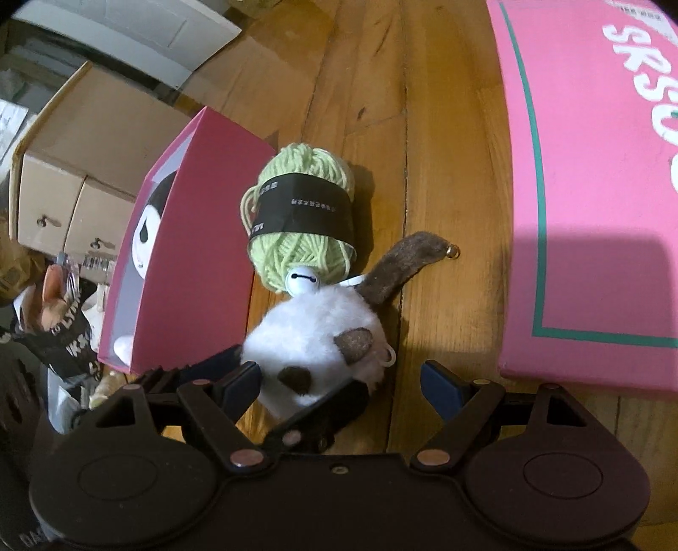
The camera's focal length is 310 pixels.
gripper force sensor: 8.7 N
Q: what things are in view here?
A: there's a ball of green yarn, a fluffy white and brown plush, some pink boxes, a beige cabinet and a dark gripper on a wooden surface.
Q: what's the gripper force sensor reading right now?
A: the gripper force sensor reads 8.7 N.
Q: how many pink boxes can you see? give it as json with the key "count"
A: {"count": 2}
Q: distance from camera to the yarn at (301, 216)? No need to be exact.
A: Looks like 19 centimetres.
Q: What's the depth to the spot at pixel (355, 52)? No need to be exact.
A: It's roughly 34 centimetres from the lens.
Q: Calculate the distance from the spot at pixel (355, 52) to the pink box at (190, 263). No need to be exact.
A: That's roughly 35 centimetres.
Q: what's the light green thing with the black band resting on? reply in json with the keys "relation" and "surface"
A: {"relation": "on", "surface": "wooden boards"}
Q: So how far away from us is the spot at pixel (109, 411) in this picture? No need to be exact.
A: 6 centimetres or so.
